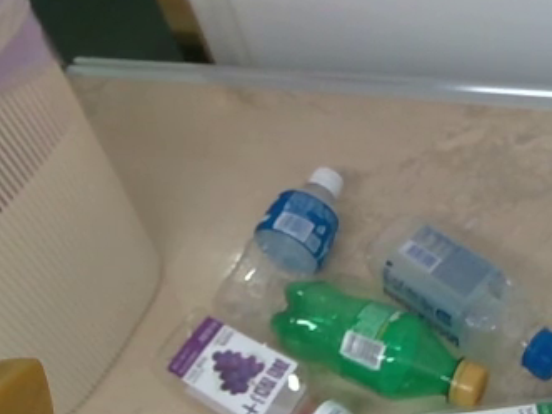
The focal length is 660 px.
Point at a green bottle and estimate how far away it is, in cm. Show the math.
Pixel: (374, 343)
Edge pixels: (288, 307), (482, 391)
Size in the image = sqrt((482 - 288)**2 + (391 - 307)**2) = 211 px
Actual size ~ 15.2 cm
Distance from the camera = focal length * actual size / size in the image = 660 * 15.2 / 211 = 47.5 cm
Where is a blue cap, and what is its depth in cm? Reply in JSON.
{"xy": [544, 358], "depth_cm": 44.1}
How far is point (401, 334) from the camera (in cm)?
45.4
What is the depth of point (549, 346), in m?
0.442
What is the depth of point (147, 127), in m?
0.801
